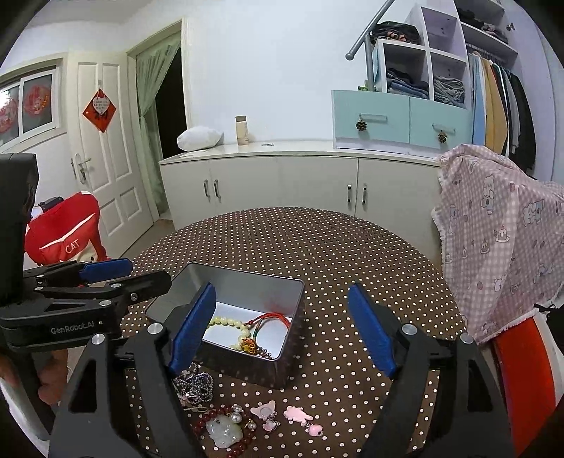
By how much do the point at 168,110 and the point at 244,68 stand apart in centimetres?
115.7

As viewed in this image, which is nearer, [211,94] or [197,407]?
[197,407]

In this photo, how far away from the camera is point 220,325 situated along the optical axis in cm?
23.4

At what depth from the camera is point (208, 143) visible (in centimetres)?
134.4

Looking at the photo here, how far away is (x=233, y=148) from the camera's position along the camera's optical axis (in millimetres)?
1200

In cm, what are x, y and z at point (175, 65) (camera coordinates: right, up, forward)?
(-101.9, 157.5, 145.8)

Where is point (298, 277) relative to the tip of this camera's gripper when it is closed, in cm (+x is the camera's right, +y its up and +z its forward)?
(2.3, -3.4, 18.2)

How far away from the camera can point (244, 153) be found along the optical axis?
0.999 meters

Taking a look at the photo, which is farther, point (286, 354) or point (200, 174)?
point (200, 174)

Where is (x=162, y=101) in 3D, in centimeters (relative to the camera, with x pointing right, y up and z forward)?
(-126.6, 136.8, 176.8)

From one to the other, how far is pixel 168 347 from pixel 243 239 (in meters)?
0.352

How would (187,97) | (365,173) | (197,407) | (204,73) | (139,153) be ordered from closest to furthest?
(197,407) < (365,173) < (204,73) < (187,97) < (139,153)

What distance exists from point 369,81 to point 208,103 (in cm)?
114.1

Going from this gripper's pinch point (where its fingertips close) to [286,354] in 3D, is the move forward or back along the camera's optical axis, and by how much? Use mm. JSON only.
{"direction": "forward", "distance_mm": 27}

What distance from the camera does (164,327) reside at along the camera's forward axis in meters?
0.071

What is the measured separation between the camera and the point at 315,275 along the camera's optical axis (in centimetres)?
31.1

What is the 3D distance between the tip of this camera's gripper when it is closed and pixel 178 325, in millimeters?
69

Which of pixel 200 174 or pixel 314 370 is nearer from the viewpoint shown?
pixel 314 370

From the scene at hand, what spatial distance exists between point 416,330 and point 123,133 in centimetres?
233.9

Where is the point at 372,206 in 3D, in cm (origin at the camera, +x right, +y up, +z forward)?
(42.0, 10.8, 94.2)

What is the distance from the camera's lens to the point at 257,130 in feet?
4.478

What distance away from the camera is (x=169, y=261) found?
357 millimetres

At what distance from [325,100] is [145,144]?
186.7cm

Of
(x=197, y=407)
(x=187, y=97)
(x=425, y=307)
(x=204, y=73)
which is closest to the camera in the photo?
(x=197, y=407)

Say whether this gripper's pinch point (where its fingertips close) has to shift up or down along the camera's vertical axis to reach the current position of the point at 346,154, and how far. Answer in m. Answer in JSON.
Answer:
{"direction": "up", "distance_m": 0.360}

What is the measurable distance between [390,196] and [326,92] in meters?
0.753

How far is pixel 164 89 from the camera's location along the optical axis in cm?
166.5
